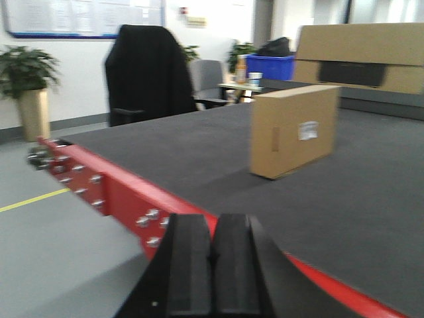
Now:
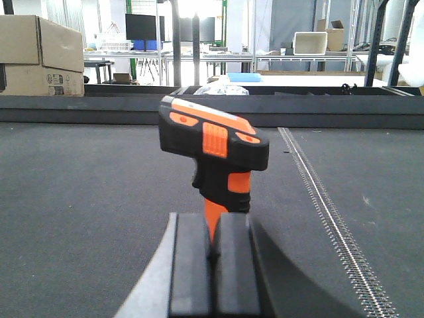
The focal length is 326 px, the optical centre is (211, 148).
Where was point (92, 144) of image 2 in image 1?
[201, 127]
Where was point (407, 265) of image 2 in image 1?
out of view
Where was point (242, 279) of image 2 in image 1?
on the gripper
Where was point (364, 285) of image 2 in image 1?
out of view
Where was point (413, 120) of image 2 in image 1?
out of view
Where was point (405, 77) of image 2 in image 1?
out of view
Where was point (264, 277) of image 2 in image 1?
on the gripper
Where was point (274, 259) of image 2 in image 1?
on the gripper
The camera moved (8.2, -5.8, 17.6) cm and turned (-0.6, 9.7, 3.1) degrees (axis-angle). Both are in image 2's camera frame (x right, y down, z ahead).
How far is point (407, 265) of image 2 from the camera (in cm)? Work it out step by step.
Same point in image 1: out of view, so can't triangulate
Depth ≈ 36.1 cm
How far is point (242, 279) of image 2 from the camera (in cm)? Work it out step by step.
Same point in image 1: it moves with the camera, so can't triangulate
Depth ≈ 7.9 cm
